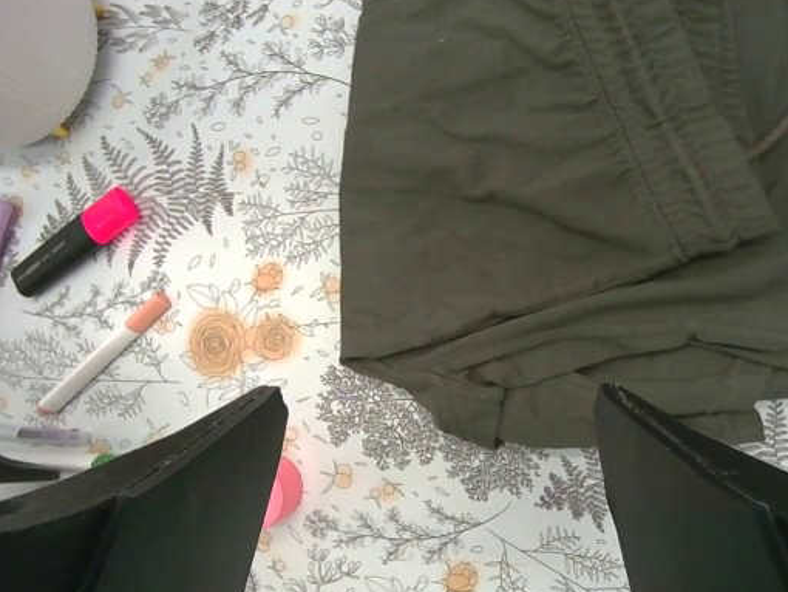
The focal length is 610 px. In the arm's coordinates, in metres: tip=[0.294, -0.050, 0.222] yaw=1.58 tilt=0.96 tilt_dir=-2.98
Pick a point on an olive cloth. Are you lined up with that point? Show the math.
Olive cloth: at (564, 227)
Spot straight below the gripper: (516, 379)
Gap right in the picture ≈ 0.028 m
Gap up in the picture ≈ 0.082 m
Picture right, in the arm's axes = (cos(yaw), sin(yaw)) = (cos(1.58), sin(1.58)) = (-0.009, 1.000)
Picture up, in the arm's axes = (-sin(yaw), cos(yaw)) = (-1.000, -0.009)
Move = gap right × picture right + gap up × picture up = 0.028 × (-0.009, 1.000) + 0.082 × (-1.000, -0.009) = (-0.082, 0.027) m
Target = tip + move = (0.294, -0.050) + (-0.082, 0.027) = (0.212, -0.023) m
Distance to move = √((-0.082)² + 0.027²) = 0.086 m
Lined up (within 0.02 m)? 0.086 ≥ 0.02, so no
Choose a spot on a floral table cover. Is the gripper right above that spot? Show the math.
Floral table cover: at (438, 560)
Spot straight below the gripper: (516, 379)
Gap right in the picture ≈ -0.049 m
Gap up in the picture ≈ -0.109 m
Picture right, in the arm's axes = (cos(yaw), sin(yaw)) = (cos(1.58), sin(1.58)) = (-0.009, 1.000)
Picture up, in the arm's axes = (-sin(yaw), cos(yaw)) = (-1.000, -0.009)
Move = gap right × picture right + gap up × picture up = -0.049 × (-0.009, 1.000) + (-0.109) × (-1.000, -0.009) = (0.109, -0.048) m
Target = tip + move = (0.294, -0.050) + (0.109, -0.048) = (0.403, -0.098) m
Distance to move = √(0.109² + (-0.048)²) = 0.119 m
Lined up (within 0.02 m)? 0.119 ≥ 0.02, so no
